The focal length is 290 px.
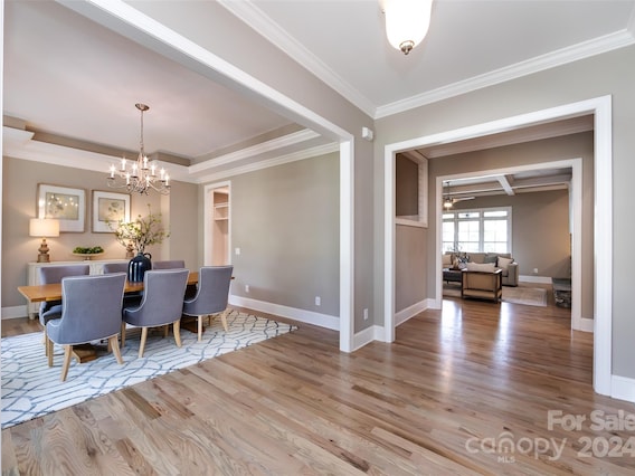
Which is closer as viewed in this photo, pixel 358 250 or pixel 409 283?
pixel 358 250

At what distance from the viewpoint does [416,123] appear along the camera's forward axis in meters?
3.35

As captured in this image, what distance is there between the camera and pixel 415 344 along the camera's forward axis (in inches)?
138

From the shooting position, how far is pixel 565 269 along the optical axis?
8.89 meters

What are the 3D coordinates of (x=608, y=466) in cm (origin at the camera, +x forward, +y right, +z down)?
(166, 160, 126)

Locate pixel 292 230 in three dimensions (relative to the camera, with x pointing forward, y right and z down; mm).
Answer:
(4646, -418, -118)

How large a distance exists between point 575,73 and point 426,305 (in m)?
3.94

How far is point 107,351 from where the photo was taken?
10.2 feet

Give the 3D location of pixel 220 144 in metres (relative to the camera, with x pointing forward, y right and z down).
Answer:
(5.03, -1.72, -1.65)

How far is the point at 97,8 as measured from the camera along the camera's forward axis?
4.52ft

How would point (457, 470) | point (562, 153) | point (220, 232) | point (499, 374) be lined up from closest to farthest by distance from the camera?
point (457, 470) → point (499, 374) → point (562, 153) → point (220, 232)

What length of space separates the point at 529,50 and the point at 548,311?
4.63 m

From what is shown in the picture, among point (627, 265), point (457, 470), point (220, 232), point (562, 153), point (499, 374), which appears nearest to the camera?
point (457, 470)

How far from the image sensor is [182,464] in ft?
5.15

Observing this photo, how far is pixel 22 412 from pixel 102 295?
92cm

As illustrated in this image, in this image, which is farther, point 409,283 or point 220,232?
point 220,232

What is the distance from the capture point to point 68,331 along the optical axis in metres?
2.39

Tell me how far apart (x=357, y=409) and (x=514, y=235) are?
9940 millimetres

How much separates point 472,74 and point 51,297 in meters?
4.47

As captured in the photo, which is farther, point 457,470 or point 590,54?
point 590,54

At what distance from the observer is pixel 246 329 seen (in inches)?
157

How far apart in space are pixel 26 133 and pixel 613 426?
22.7 ft

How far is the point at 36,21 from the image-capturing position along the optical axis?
2.12 metres
